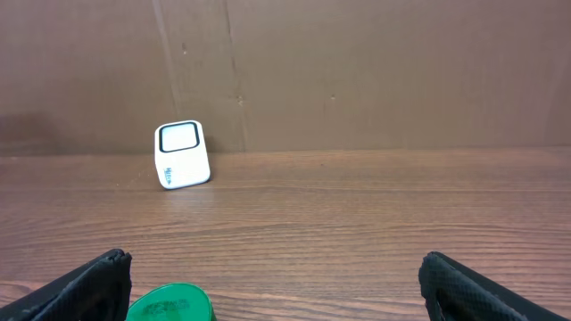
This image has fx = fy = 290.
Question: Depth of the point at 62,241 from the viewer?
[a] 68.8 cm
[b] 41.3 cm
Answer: b

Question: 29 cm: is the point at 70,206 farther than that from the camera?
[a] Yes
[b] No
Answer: a

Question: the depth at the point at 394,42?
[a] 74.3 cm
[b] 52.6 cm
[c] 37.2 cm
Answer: b

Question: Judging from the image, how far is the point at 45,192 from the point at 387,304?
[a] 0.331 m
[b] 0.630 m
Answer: b

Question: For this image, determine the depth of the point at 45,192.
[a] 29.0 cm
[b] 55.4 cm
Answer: b

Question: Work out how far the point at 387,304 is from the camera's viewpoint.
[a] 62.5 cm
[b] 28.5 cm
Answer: b

